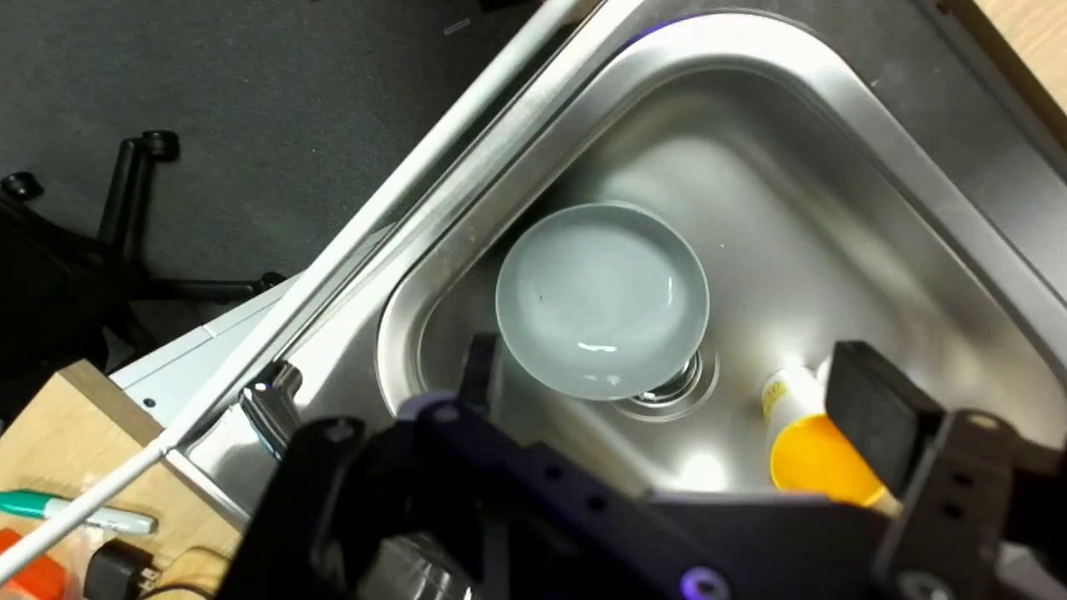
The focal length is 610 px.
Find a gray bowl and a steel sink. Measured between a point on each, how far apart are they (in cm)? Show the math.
Gray bowl: at (600, 301), depth ≈ 57.5 cm
Steel sink: at (775, 217), depth ≈ 53.5 cm
Gap in the image plane ≈ 16.6 cm
Depth gap = 57.5 − 53.5 = 4.0 cm
Total distance = √(gap in the image plane² + depth gap²) = √(16.6² + 4.0²) = 17.1 cm
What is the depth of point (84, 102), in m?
1.312
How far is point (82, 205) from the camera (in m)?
1.385
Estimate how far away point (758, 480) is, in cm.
61.8
